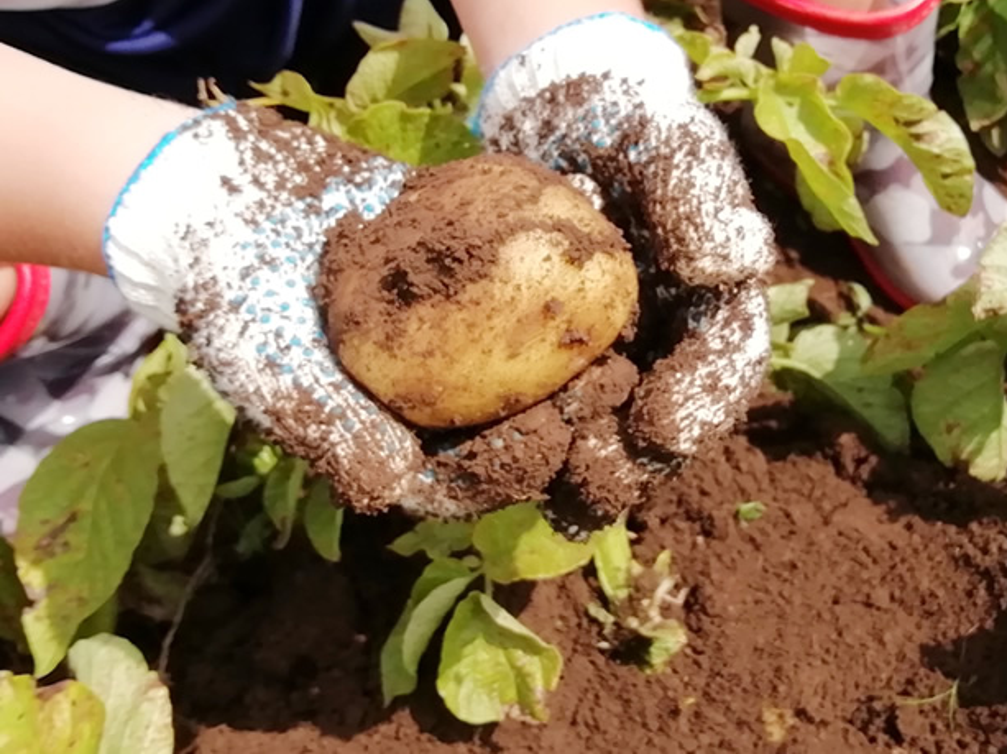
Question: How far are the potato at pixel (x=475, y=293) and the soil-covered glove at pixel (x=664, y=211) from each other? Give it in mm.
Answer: 74

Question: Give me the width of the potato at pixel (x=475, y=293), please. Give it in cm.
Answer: 8.1

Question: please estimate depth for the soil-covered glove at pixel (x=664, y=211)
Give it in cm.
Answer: 60.6

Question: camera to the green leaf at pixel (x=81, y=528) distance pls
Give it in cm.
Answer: 64.3

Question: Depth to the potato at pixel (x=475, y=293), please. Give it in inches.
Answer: 22.4

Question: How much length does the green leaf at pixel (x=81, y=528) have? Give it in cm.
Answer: 9.2

